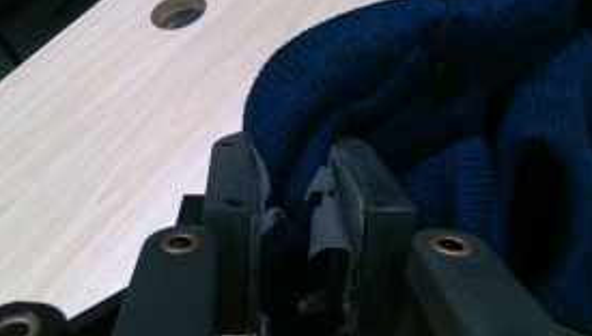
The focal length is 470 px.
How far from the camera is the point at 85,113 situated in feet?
1.09

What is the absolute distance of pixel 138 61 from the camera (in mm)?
359

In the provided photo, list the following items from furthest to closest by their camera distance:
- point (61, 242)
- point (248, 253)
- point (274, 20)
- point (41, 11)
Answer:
1. point (41, 11)
2. point (274, 20)
3. point (61, 242)
4. point (248, 253)

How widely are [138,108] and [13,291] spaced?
14.5 centimetres

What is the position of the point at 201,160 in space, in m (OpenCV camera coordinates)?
(-0.062, -0.005, 0.297)

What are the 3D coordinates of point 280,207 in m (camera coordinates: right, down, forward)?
(-0.003, 0.008, 0.095)

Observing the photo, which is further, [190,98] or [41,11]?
[41,11]

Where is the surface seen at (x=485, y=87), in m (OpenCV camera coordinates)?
(0.040, -0.017, 0.104)

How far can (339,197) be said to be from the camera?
9.2cm

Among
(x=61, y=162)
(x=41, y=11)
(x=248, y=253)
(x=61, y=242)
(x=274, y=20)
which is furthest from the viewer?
(x=41, y=11)

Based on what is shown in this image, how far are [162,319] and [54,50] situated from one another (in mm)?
396

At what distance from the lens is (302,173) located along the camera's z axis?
0.10m

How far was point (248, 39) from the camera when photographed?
0.36 meters

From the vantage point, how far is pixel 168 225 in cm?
27.2

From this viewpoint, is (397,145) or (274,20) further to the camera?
(274,20)

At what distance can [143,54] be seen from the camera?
363 millimetres

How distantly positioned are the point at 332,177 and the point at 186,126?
0.780ft

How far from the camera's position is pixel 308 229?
0.306 feet

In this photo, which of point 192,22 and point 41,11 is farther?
point 41,11

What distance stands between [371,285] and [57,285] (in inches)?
9.23

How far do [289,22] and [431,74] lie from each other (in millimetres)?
286

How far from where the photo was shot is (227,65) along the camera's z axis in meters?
0.34
